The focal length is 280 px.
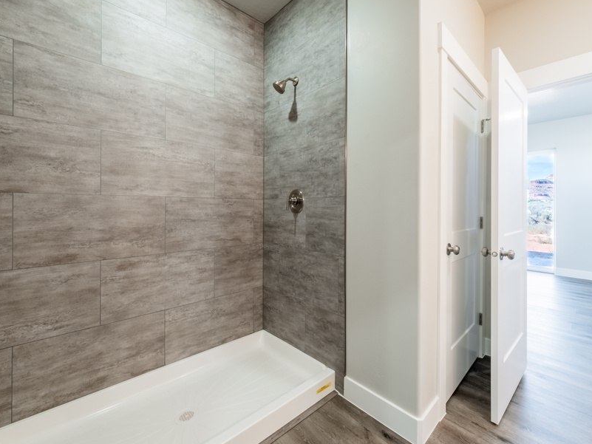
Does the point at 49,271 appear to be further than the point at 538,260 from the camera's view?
No

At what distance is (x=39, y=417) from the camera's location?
5.08 ft

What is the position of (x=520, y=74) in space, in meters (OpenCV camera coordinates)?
(1.63, -1.07, 1.78)

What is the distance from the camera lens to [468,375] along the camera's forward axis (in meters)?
1.84

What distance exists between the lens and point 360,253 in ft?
5.13

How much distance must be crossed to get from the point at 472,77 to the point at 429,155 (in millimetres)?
873

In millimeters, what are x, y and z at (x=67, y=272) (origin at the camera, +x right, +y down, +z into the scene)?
(-1148, 255, 1599)

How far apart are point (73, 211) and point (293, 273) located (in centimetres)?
129

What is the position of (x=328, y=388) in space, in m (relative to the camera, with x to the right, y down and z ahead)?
(0.22, 1.01, 1.73)

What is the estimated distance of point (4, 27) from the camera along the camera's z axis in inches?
55.5

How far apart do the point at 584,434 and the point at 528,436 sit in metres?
0.29

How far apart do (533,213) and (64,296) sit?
6.98 meters

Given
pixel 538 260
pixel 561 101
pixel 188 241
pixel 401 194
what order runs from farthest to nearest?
pixel 538 260 → pixel 561 101 → pixel 188 241 → pixel 401 194

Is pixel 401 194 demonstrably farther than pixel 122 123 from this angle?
No

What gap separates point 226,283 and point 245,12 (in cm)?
207

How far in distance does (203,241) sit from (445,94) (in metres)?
1.76

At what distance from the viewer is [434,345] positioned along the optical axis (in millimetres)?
1404

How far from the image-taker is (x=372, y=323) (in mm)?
1509

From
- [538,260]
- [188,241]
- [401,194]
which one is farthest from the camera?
[538,260]

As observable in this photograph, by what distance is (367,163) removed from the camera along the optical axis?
4.91 feet

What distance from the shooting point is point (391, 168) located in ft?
4.50

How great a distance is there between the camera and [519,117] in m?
1.64

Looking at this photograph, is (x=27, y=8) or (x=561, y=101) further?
(x=561, y=101)
